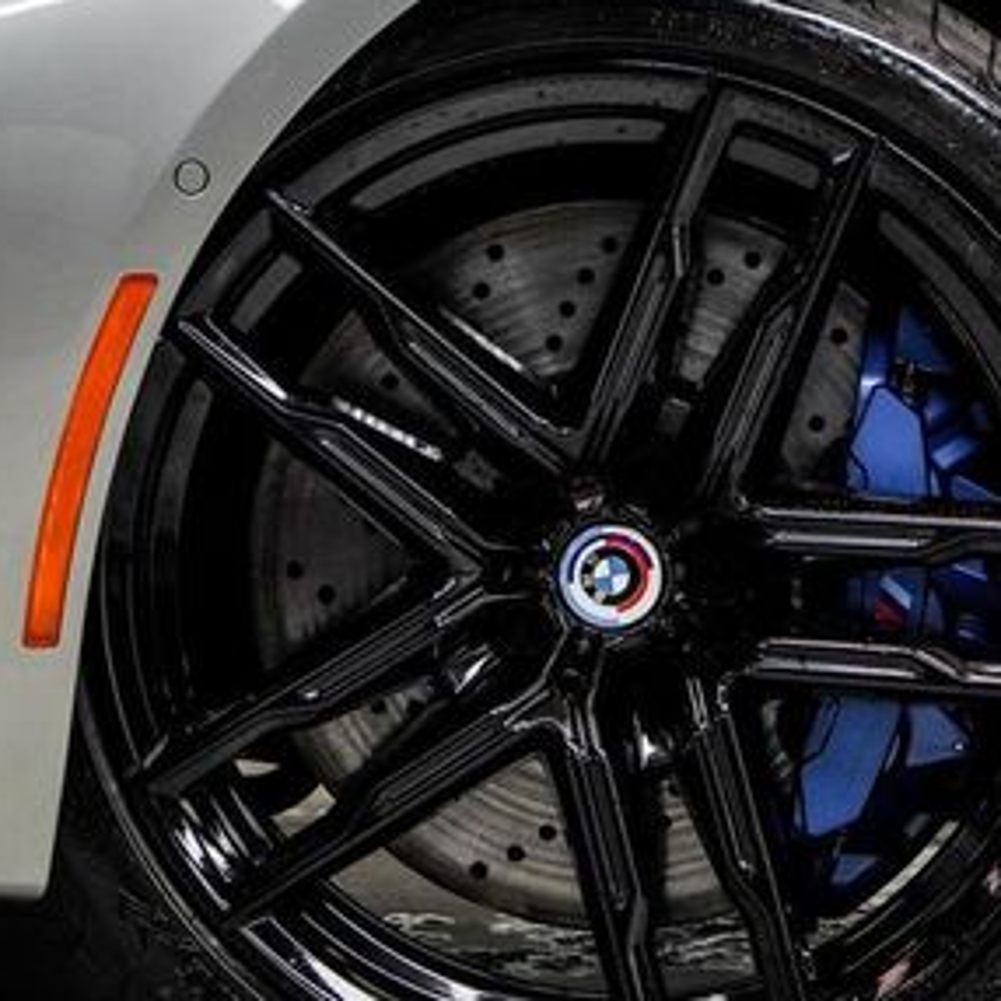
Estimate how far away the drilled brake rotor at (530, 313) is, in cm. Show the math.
Edges: (562, 202), (562, 918)
Real size ≈ 37.4 cm
Size in pixels = 918 - 202 = 716 px
Focal length ≈ 7150 px
Depth = focal length × real size / size in pixels = 7150 × 37.4 / 716 = 373.5 cm
